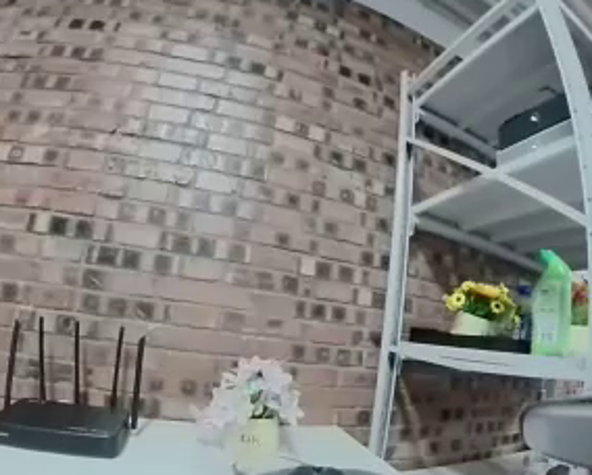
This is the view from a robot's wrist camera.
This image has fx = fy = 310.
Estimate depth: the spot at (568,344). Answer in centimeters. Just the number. 46.9
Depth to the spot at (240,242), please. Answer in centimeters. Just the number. 83.7
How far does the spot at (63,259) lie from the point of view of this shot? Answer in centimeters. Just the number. 69.2
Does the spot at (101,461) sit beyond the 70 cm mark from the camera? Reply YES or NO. NO.
